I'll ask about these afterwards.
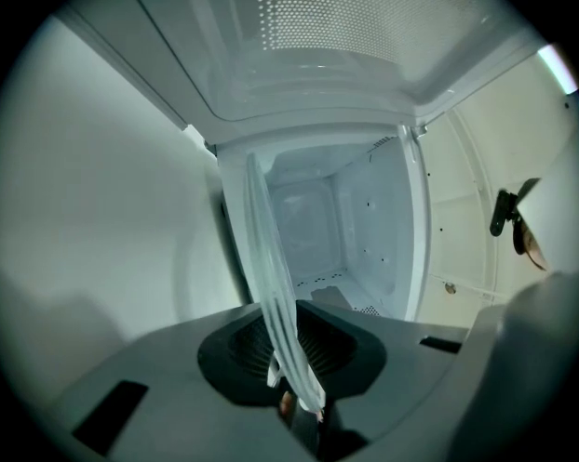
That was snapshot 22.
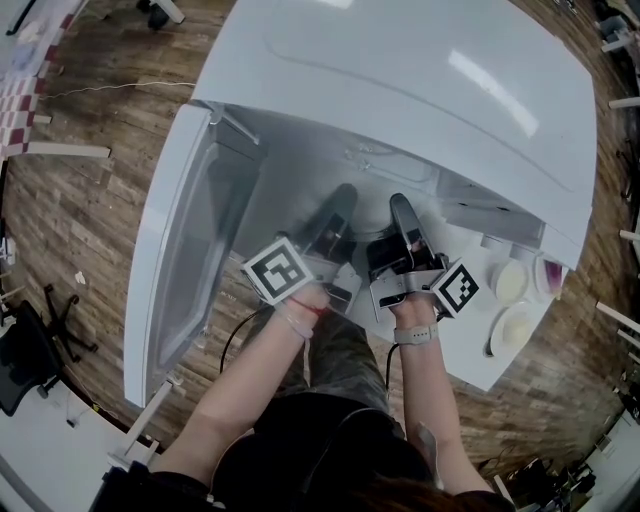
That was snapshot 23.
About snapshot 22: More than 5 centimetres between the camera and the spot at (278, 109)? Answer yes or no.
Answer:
Yes
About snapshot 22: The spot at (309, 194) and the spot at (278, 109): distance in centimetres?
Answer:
28.4 centimetres
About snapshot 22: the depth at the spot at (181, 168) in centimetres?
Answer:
It's roughly 10.1 centimetres from the lens.
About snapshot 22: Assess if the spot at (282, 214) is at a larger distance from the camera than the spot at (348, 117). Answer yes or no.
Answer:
Yes
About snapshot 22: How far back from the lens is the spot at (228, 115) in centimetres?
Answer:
7.2 centimetres.
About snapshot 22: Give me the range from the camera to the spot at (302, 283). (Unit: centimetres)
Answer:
Maybe 37.7 centimetres.
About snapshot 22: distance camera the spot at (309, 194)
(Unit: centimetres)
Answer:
35.5 centimetres from the camera.
